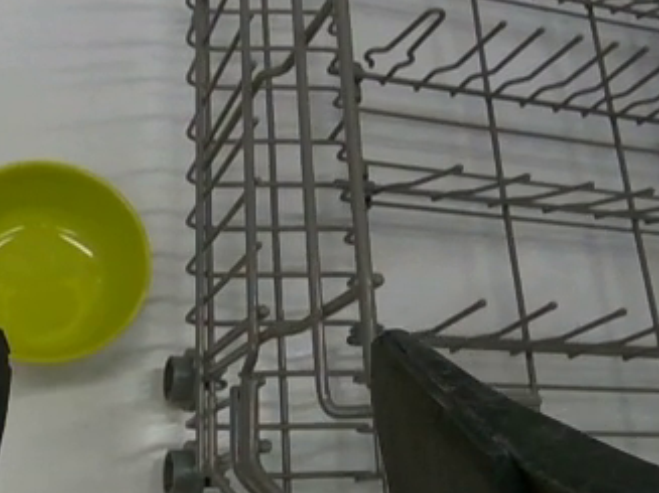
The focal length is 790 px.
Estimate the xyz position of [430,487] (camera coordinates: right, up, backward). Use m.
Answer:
(0.014, -0.034, -0.114)

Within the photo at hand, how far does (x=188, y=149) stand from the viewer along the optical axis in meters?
0.51

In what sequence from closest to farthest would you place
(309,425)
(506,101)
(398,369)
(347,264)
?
(398,369) < (309,425) < (347,264) < (506,101)

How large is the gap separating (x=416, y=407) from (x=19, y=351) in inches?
13.30

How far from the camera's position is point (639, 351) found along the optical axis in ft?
1.82

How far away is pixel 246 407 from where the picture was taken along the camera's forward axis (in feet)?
1.03

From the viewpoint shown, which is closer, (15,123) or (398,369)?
(398,369)

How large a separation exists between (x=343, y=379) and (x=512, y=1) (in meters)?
0.34

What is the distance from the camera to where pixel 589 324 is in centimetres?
52.2

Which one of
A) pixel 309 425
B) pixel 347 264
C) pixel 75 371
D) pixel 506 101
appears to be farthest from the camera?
pixel 506 101

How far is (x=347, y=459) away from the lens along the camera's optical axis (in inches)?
18.54

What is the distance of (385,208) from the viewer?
0.54 m

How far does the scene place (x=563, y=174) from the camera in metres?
0.61

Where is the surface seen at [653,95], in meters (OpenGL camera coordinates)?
(0.257, 0.121, -0.668)

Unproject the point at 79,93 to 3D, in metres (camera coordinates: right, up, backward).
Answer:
(-0.161, 0.099, -0.495)

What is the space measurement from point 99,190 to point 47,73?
0.377 ft

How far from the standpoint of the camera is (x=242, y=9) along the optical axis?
1.220 ft

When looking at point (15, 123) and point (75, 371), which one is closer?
point (75, 371)

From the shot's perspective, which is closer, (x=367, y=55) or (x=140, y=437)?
(x=140, y=437)

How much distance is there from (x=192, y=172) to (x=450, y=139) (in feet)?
0.63

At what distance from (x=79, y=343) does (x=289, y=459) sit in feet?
0.46

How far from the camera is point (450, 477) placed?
104 mm

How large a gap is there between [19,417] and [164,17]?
0.29 meters
